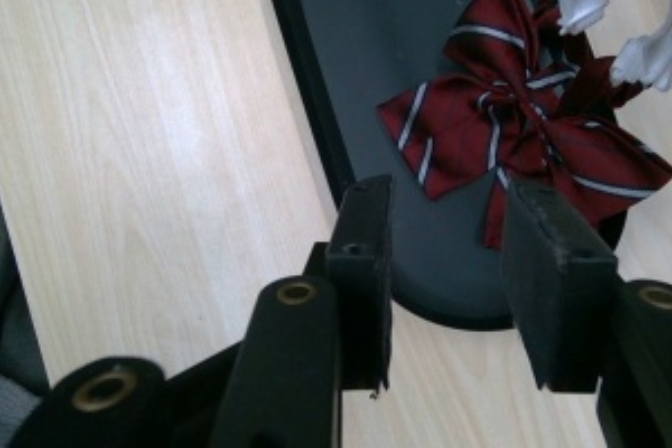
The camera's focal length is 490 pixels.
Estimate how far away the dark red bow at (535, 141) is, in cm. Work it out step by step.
Actual span ≈ 12.3 cm
Endpoints: (446, 46), (604, 216)
Apparent span = √((604 - 446)² + (216 - 46)²) = 232 px
Depth = focal length × actual span / apparent span = 490 × 12.3 / 232 = 26.0 cm
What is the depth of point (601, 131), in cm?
22.8
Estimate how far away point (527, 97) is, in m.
0.239
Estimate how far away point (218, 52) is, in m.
0.297
